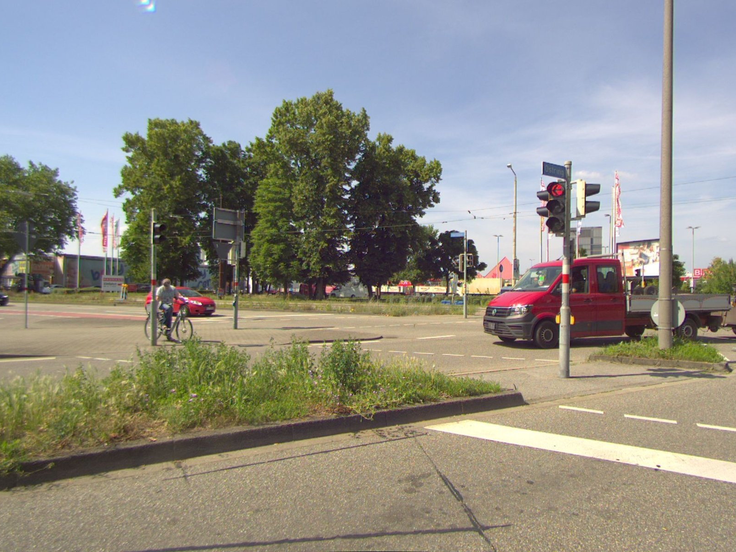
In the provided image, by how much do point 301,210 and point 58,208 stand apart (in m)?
50.1

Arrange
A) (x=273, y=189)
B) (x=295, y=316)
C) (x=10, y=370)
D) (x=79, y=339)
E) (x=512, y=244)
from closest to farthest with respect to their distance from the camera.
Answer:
1. (x=10, y=370)
2. (x=79, y=339)
3. (x=295, y=316)
4. (x=512, y=244)
5. (x=273, y=189)

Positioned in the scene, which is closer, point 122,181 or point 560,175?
point 560,175

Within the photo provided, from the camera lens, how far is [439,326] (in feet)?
54.9

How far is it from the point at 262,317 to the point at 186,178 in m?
44.4

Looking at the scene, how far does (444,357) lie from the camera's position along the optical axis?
9.37 metres

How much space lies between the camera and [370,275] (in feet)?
169

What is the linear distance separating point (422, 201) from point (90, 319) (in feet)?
140

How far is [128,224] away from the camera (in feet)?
211

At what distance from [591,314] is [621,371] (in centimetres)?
448

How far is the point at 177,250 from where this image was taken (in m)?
63.5

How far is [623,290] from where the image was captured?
12.0m

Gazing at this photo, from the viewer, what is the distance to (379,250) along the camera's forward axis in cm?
5371

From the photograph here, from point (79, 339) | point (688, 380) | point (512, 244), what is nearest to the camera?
point (688, 380)

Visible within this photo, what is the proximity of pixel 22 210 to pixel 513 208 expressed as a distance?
2846 inches

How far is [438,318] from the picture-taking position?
20673 mm

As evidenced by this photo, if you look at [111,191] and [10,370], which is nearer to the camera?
[10,370]

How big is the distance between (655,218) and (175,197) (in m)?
65.6

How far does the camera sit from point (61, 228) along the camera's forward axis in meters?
77.3

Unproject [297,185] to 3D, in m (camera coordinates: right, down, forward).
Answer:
(-7.05, -8.82, 46.01)

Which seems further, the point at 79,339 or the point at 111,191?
the point at 111,191

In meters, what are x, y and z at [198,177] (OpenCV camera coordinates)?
(-21.88, -12.22, 59.56)

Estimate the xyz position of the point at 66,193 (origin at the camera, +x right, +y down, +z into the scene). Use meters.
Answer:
(-50.99, -13.43, 78.46)
